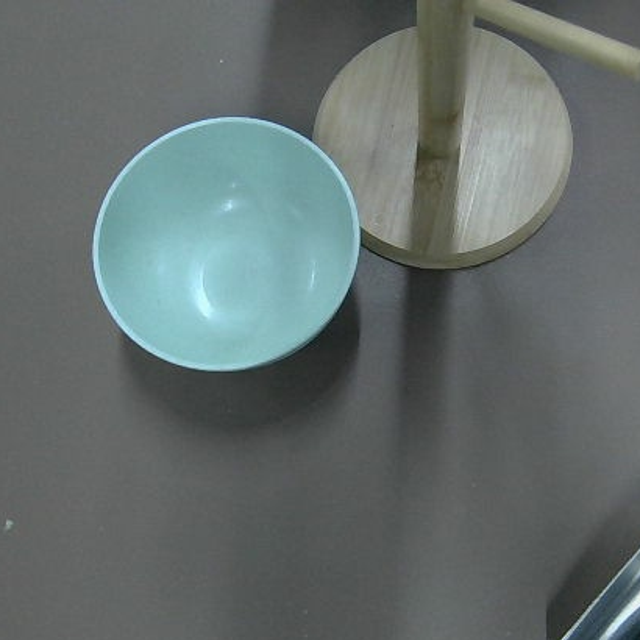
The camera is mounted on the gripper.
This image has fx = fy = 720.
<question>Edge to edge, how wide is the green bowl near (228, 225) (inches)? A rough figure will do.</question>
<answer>About 5 in.</answer>
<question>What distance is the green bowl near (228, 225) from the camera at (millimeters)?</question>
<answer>Around 411 mm.</answer>
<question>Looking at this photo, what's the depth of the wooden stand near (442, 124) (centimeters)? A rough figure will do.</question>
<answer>I'd estimate 38 cm.</answer>
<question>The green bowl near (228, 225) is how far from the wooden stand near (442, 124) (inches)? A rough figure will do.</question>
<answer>Around 5 in.</answer>
